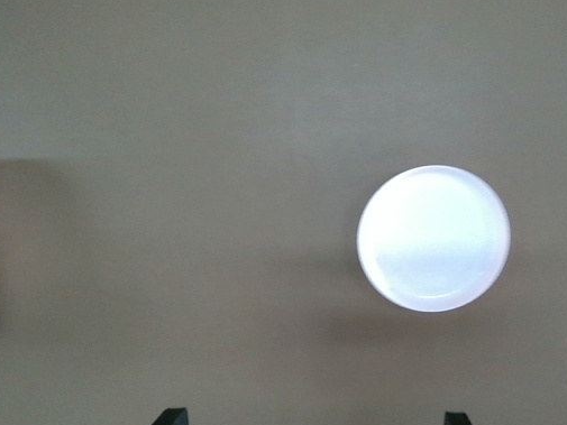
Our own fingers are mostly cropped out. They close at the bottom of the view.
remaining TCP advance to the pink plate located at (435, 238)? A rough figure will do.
~40 cm
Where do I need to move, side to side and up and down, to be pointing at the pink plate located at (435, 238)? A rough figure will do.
12 cm to the right, then 5 cm up
